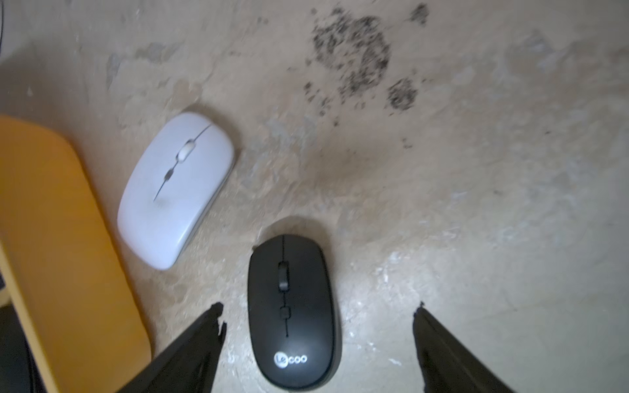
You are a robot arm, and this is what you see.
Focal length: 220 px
Which way, left or right, should a helper shove the matte white mouse at (184,165), as seen by the camera, so the gap between it and the gripper grows?
left

For a viewer looking at a mirror reflection of this photo, which item sits on the left-hand side, the black mouse at (295,346) or the matte white mouse at (184,165)?
the black mouse

